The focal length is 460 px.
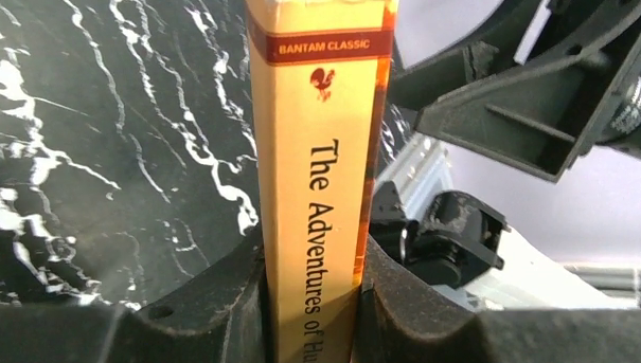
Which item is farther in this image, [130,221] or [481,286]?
[481,286]

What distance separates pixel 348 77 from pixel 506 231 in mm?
429

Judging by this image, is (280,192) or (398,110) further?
(398,110)

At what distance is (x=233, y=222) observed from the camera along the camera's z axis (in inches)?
14.74

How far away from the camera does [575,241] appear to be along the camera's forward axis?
2.335 feet

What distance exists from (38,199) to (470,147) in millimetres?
241

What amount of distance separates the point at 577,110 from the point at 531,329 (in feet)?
0.766

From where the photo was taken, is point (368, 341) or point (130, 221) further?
point (130, 221)

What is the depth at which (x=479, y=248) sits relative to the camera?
0.419 m

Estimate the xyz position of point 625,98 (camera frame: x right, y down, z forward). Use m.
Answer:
(0.168, -0.046, 0.249)

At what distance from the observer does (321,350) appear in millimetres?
102

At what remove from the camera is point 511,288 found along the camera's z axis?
42.6cm

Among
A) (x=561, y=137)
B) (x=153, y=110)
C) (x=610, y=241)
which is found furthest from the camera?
(x=610, y=241)

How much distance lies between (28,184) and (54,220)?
0.025m

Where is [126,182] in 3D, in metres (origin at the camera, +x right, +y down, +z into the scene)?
(-0.128, 0.001, 0.302)

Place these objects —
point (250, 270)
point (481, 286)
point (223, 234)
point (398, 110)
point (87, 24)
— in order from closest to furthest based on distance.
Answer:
1. point (250, 270)
2. point (87, 24)
3. point (223, 234)
4. point (481, 286)
5. point (398, 110)

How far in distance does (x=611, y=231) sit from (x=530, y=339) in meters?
0.769

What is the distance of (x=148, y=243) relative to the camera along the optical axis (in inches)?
12.29

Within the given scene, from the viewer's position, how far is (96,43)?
0.292 meters

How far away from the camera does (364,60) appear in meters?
0.061

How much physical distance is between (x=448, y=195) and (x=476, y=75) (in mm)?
201

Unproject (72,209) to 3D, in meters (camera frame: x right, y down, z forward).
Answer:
(-0.149, 0.016, 0.273)

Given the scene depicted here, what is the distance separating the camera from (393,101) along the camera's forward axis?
0.918 ft
